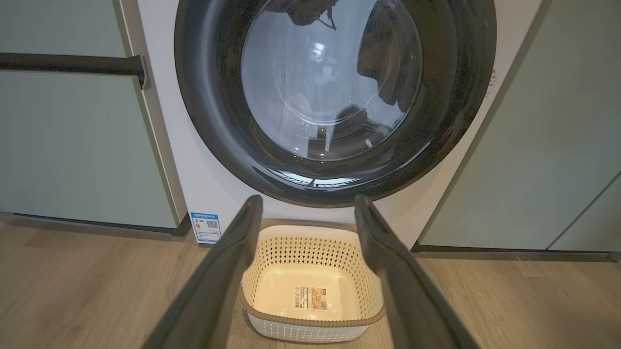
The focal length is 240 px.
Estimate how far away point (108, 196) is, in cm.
54.1
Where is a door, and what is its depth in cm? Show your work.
Location: (208, 121)
Endpoints: (185, 103), (481, 103)
Size in the image = 481 − 185 = 296 px
True size ≈ 46.8 cm
Depth = focal length × true size / size in the image = 240 × 46.8 / 296 = 37.9 cm
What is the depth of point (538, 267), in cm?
71.3
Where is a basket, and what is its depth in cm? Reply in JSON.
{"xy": [311, 243], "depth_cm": 60.0}
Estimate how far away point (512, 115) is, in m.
0.417
